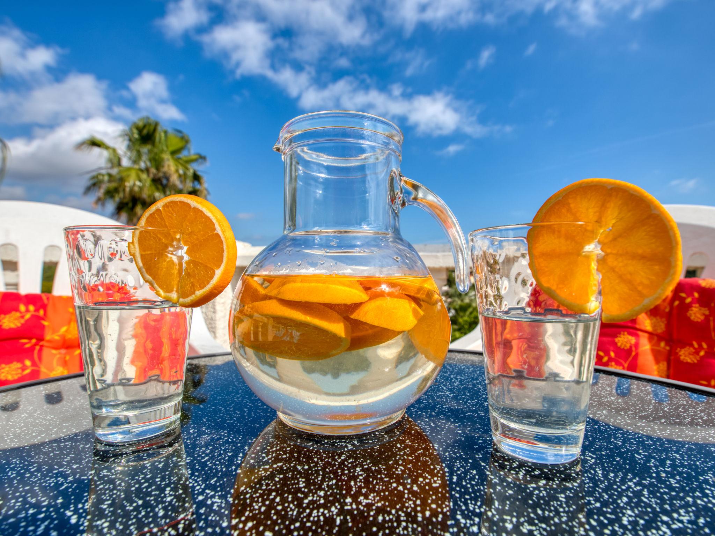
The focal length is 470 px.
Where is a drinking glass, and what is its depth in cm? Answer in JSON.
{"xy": [533, 347], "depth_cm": 25.6}
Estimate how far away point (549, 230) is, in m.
0.253
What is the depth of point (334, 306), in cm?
25.7
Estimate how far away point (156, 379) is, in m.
0.291
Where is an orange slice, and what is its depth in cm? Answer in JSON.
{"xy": [619, 254], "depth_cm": 26.8}
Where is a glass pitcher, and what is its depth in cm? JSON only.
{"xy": [344, 283], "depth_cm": 26.4}
